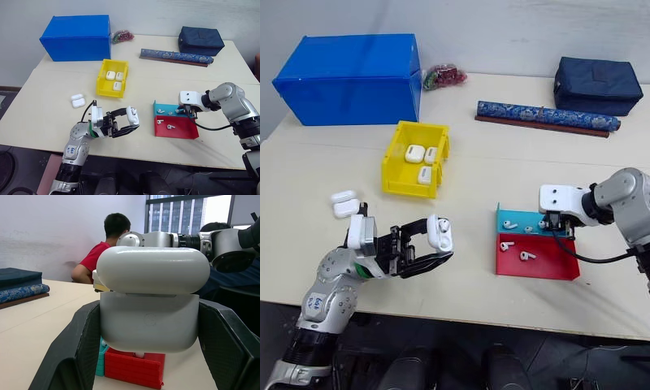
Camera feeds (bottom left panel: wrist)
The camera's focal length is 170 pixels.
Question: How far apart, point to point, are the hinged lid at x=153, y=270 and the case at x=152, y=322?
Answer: 2.6 cm

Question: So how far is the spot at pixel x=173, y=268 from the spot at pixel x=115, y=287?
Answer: 2.7 cm

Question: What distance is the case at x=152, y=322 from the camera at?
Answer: 8.5 cm

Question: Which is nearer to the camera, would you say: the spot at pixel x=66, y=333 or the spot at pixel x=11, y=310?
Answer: the spot at pixel x=66, y=333

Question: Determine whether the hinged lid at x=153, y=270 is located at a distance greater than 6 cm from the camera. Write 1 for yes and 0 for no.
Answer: 1

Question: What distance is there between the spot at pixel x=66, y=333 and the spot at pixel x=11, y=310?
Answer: 50.0 cm

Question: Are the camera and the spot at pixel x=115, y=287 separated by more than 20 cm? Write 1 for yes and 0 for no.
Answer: 0

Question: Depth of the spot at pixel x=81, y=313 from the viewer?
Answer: 8.0 cm

